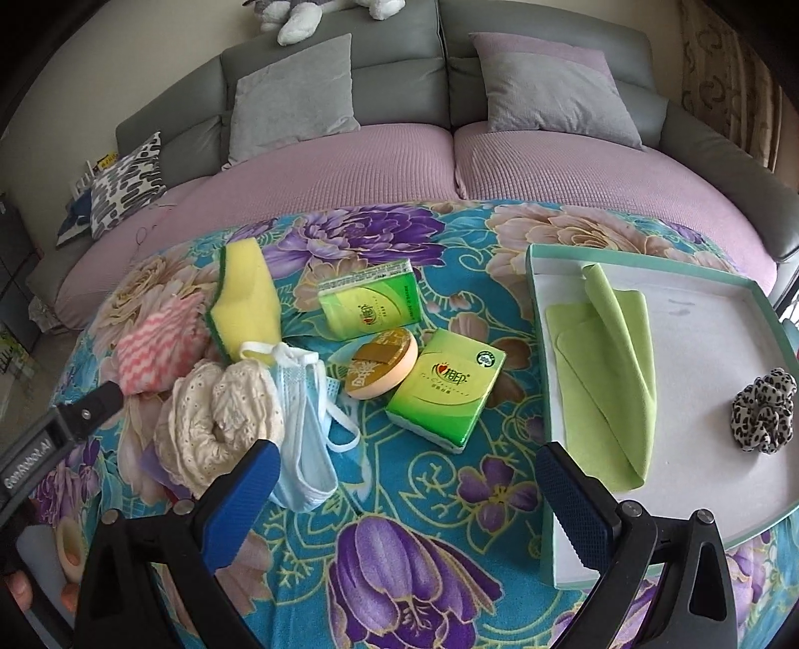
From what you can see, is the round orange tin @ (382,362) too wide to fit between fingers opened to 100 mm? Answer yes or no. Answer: No.
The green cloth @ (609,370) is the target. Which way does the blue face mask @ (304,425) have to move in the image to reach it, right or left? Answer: right
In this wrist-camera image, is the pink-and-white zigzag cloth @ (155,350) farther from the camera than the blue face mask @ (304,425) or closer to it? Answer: farther
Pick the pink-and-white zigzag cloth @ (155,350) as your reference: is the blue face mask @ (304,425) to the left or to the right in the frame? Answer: right
